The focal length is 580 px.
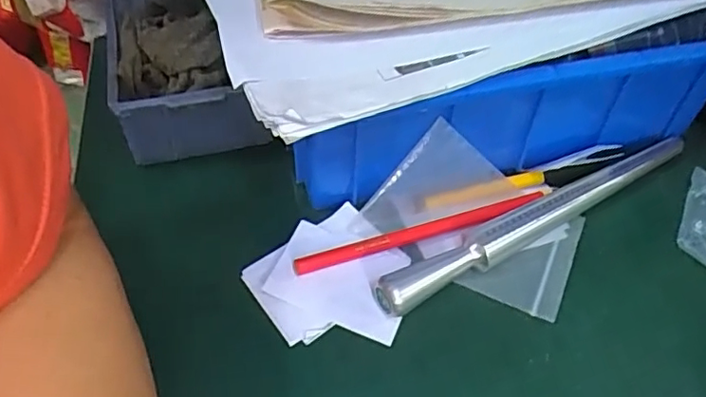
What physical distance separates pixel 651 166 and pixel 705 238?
0.057m

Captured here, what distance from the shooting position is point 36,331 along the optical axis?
21.7cm

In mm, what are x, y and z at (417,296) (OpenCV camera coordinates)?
(33, 51, 299)

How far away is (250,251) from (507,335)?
0.147 m

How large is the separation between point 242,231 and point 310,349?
0.084m

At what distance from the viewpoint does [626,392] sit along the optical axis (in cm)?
28.6

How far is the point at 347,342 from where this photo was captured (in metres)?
0.297

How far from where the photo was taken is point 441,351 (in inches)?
11.64

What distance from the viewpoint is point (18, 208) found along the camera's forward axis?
20.5 centimetres

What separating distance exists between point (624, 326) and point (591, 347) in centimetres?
2.5

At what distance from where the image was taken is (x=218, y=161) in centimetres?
38.5

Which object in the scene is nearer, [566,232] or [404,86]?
[404,86]

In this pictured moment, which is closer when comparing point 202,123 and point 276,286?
point 276,286

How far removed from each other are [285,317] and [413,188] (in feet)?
0.341

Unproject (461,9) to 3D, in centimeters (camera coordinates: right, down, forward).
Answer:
(5.9, -10.3, 31.5)

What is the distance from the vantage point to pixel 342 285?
312mm

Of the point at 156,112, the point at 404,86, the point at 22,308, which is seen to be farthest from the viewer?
the point at 156,112

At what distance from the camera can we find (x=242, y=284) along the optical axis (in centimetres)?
31.6

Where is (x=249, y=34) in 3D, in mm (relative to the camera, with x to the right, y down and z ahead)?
(-57, -89, 315)

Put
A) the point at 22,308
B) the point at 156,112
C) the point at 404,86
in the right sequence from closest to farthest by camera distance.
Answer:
the point at 22,308
the point at 404,86
the point at 156,112

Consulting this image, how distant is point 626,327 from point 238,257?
0.703 ft

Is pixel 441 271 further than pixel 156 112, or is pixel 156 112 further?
pixel 156 112

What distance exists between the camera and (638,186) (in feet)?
1.205
